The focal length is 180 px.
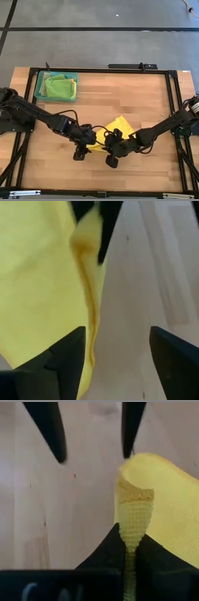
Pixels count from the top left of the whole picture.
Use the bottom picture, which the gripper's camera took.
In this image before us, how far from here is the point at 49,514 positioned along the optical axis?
0.242 metres

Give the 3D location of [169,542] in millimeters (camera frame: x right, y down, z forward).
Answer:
(72, 42, 178)

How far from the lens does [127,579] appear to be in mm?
80

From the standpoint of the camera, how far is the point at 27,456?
0.301 metres

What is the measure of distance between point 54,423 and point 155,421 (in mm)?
197

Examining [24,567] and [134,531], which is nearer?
[134,531]

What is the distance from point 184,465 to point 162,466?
2.8 cm

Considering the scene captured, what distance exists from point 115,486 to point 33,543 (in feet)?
0.415

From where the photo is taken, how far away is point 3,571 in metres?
0.035

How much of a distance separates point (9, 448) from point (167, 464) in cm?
27.1

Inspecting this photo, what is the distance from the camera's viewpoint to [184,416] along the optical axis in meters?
0.244

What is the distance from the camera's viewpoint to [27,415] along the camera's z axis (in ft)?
1.155

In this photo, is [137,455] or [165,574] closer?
[165,574]

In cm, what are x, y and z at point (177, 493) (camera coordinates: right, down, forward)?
(8.8, -0.8, 19.6)

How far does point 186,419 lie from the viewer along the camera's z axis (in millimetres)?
240

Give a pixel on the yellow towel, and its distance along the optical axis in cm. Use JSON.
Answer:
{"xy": [130, 507], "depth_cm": 8.0}

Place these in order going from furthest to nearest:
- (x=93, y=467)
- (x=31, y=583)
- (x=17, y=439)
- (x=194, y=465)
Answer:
(x=17, y=439)
(x=93, y=467)
(x=194, y=465)
(x=31, y=583)

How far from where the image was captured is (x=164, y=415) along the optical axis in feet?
0.835
